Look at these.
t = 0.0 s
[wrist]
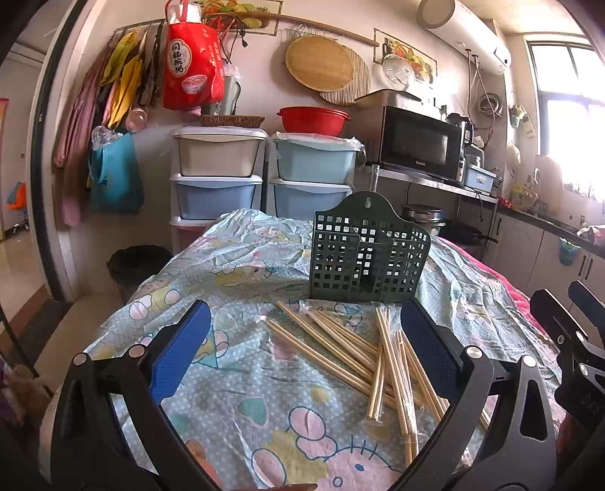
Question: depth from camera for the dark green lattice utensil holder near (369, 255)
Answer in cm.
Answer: 32.3

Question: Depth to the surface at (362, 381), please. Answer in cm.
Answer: 19.5

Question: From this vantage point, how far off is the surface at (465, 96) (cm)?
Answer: 129.9

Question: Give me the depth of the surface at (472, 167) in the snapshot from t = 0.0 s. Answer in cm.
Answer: 110.7

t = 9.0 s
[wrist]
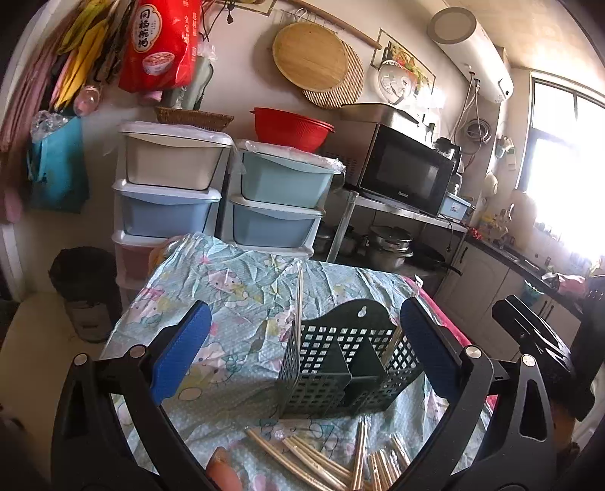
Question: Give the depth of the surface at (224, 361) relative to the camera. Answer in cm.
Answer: 29.6

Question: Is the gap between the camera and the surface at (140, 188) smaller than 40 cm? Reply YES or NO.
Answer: NO

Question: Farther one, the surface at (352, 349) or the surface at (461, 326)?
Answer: surface at (461, 326)

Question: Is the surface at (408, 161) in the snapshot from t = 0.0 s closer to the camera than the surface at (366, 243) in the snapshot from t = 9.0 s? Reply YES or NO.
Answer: YES

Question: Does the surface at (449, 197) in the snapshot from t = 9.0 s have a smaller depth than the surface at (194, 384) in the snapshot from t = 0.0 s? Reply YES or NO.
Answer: NO

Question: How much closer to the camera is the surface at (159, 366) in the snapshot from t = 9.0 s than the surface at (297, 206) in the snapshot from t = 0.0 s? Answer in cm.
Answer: 81.8

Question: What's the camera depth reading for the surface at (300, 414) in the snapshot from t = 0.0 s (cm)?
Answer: 15.8

